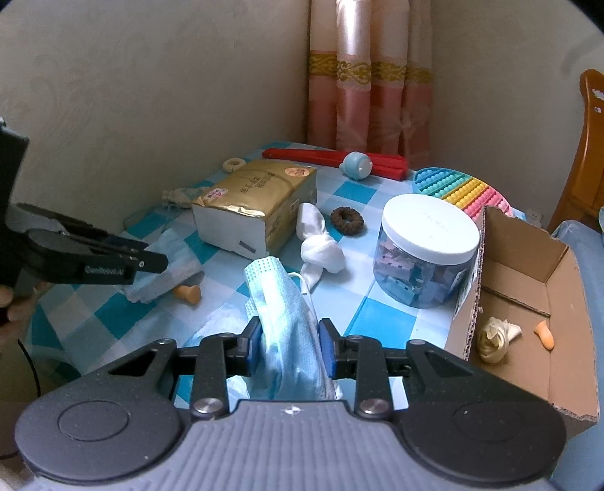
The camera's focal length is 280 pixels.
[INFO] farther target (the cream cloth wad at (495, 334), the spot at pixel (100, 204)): The spot at pixel (100, 204)
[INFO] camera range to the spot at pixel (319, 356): 13.2 centimeters
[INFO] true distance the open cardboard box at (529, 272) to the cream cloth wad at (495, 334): 16.6 centimeters
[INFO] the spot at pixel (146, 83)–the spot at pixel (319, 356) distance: 38.2 centimeters
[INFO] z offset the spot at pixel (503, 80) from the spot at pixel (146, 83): 36.9 centimeters
